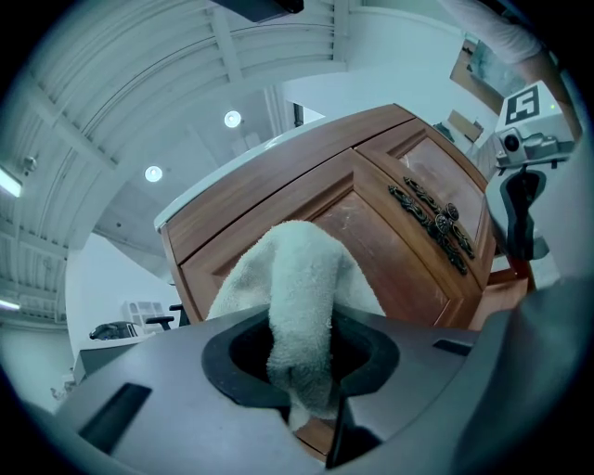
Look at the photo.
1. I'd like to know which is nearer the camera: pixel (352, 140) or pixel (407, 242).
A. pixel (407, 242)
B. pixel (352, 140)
A. pixel (407, 242)
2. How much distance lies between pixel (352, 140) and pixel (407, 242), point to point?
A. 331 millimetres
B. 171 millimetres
B. 171 millimetres
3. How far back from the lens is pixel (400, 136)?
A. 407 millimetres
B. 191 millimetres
B. 191 millimetres
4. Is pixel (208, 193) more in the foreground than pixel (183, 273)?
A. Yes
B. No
B. No
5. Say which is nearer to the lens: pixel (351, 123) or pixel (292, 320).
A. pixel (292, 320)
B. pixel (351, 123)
A. pixel (292, 320)
